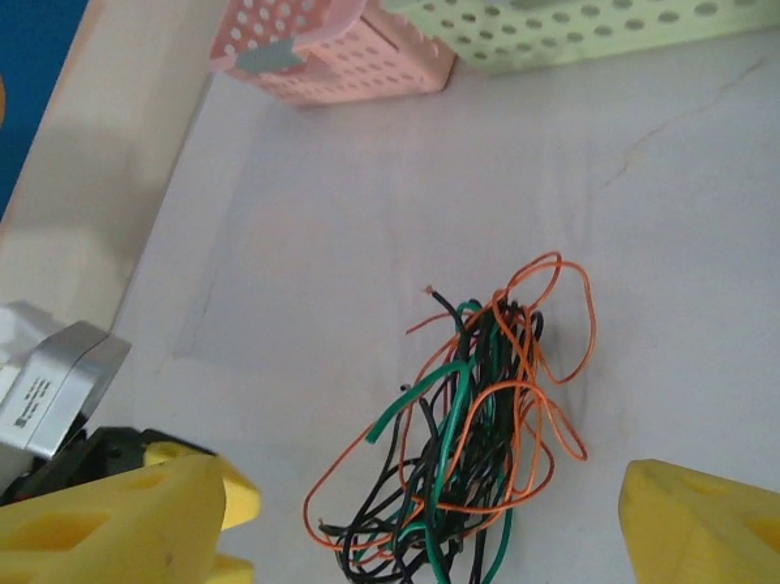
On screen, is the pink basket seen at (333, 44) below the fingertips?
No.
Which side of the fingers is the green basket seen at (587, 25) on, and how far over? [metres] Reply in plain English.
The side-to-side move that centers the gripper on the green basket seen at (587, 25) is 0.077m to the right.
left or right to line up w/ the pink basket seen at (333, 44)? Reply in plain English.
Relative to the end effector, the pink basket seen at (333, 44) falls on the left.
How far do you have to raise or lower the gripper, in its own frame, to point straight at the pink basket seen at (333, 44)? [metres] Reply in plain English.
For the arm to point straight at the pink basket seen at (333, 44), its up/down shift in the gripper's frame is 0.071m up.
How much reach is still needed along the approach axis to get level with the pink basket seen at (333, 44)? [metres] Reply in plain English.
Depth-wise, along the approach, the pink basket seen at (333, 44) lies in front of the fingers by 0.272m.
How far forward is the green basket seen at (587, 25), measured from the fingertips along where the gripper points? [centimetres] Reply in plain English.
The along-axis distance from the fingertips to the green basket seen at (587, 25) works out to 20.0cm.
